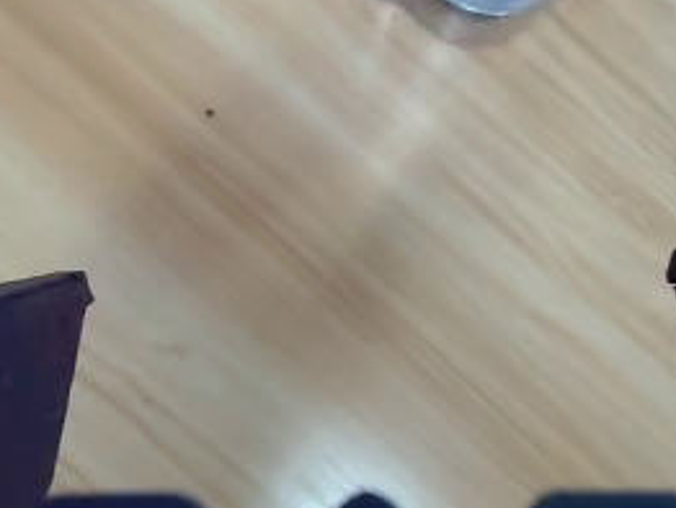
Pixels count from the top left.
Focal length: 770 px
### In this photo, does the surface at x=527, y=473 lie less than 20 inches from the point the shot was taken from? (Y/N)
Y

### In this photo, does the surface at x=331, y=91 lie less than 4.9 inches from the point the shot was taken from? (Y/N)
N

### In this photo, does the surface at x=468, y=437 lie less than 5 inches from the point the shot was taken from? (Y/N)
N

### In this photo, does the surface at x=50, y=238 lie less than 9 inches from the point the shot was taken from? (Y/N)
N

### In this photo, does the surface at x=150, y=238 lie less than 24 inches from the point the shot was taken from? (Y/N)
Y

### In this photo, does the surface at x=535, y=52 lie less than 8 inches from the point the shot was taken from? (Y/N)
N

